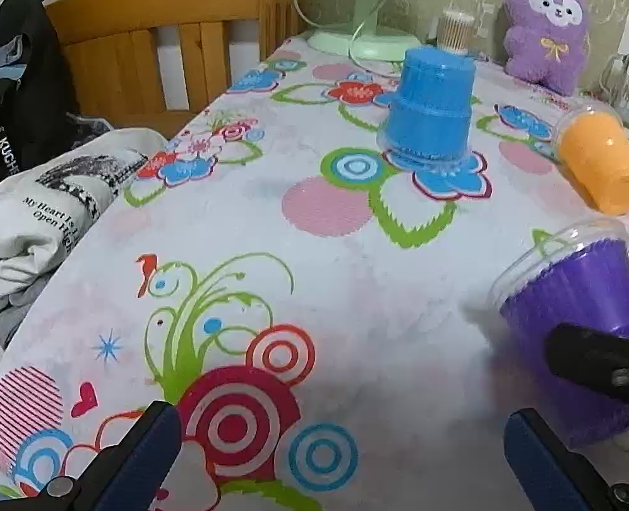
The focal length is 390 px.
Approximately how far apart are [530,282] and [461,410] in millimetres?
62

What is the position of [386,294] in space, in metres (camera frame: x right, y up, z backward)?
(0.036, -0.020, -0.194)

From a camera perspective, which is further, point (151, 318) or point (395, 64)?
point (395, 64)

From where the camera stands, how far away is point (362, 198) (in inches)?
9.85

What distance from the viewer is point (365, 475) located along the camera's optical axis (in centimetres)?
13.0

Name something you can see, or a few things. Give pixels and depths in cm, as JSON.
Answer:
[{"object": "table", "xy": [356, 258], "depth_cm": 21.2}, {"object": "blue cup", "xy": [432, 109], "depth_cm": 25.5}, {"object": "purple plush toy", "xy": [549, 27], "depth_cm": 42.7}]

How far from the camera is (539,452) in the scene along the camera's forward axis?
0.08 meters

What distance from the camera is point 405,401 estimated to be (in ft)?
0.50

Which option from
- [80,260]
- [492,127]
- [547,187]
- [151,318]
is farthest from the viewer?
[492,127]

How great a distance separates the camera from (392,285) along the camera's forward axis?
0.653 feet

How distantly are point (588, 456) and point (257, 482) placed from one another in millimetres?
148

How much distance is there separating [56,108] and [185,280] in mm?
764

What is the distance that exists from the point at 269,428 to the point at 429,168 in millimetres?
219

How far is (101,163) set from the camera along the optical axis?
457 millimetres

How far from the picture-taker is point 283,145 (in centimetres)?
29.7

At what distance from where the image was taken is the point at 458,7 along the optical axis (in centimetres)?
52.8

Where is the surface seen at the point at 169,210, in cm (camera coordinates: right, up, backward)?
(-9.4, 3.0, -23.9)

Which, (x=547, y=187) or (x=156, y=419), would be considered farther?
(x=547, y=187)
